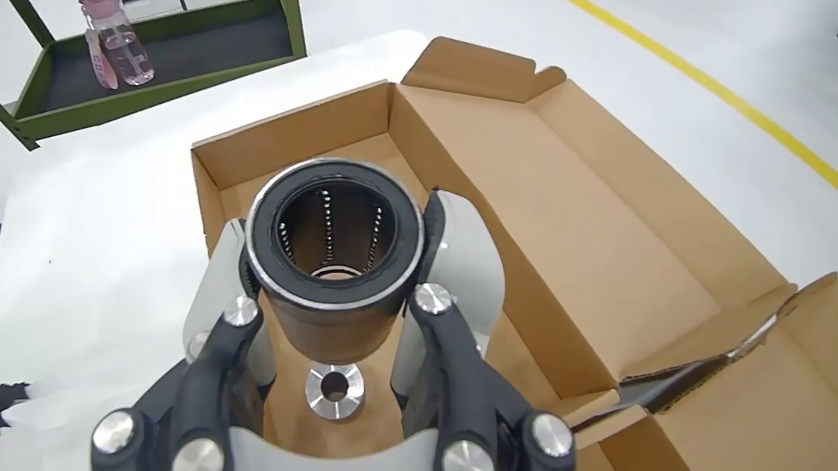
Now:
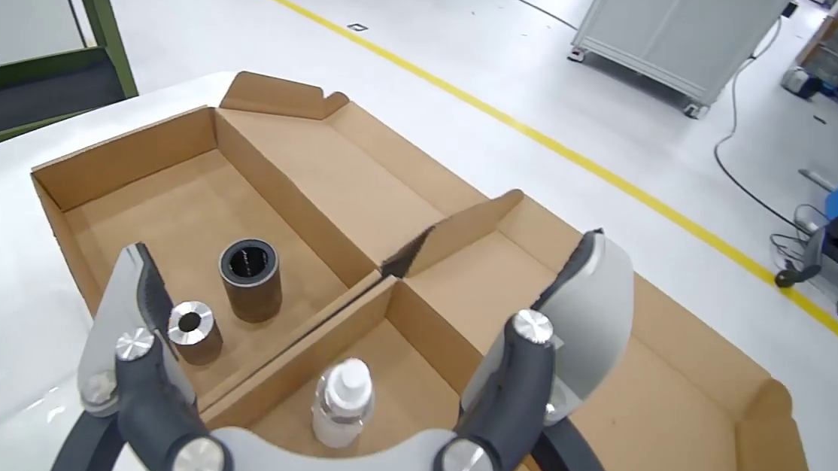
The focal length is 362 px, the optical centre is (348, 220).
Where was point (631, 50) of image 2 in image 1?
out of view
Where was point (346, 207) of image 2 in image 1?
[565, 262]
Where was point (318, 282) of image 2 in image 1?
[498, 352]
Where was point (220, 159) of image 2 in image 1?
[390, 147]
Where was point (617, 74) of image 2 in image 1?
out of view
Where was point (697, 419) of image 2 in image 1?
out of view
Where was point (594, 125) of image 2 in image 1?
out of view
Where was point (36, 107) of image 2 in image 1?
[215, 56]
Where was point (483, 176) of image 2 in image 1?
[695, 182]
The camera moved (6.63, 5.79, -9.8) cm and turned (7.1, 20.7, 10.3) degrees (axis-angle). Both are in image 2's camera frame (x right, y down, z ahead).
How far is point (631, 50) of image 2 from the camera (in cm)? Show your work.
Same point in image 1: out of view, so can't triangulate
Estimated depth ~ 221.9 cm
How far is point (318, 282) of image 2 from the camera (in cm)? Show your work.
Same point in image 1: (498, 352)
Lens distortion: small
Without the rotation = (498, 352) rotated by (-7.1, -20.7, -10.3) degrees = (387, 374)
Parallax in y = 374 - 282 = 92 px
Pixels from centre = 374 - 220 = 154 px
Depth = (focal length * move down - pixels from centre * move ahead) / parallax = (362 * 5.79 - 154 * (-9.8)) / 92 = (2095.98 - (-1509.2)) / 92 = 3605.18 / 92 = 39.2 cm
